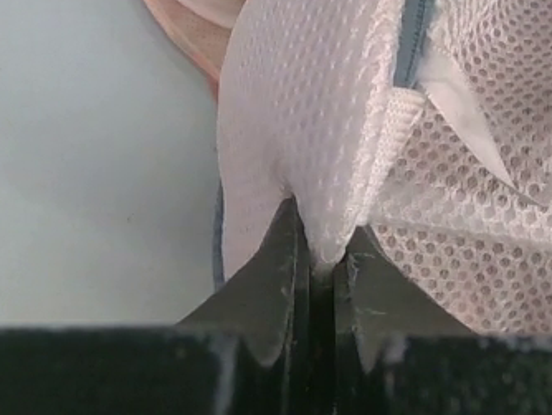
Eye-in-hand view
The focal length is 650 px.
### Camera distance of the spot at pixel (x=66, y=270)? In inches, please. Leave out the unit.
13.7

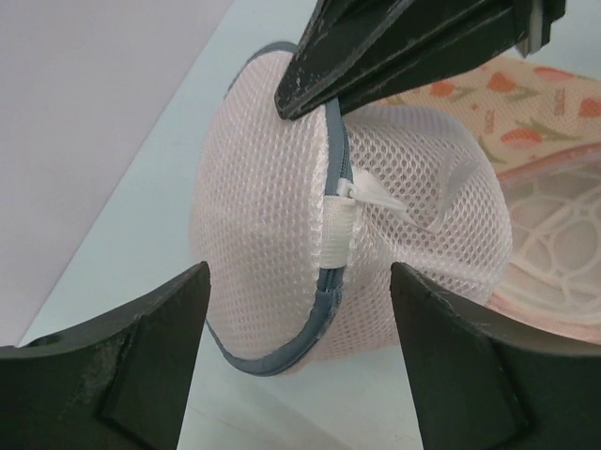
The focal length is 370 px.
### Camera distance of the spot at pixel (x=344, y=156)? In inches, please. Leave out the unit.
5.3

